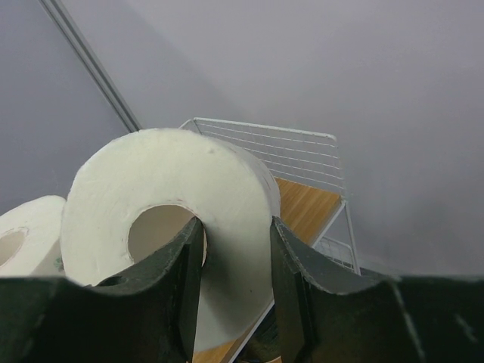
> Determine if the white paper towel roll near [31, 226] is positioned left of the end effector.
Yes.
> What's the forward offset of the white paper towel roll near [31, 226] from the fingertips along the tool axis (mm)?
33 millimetres.
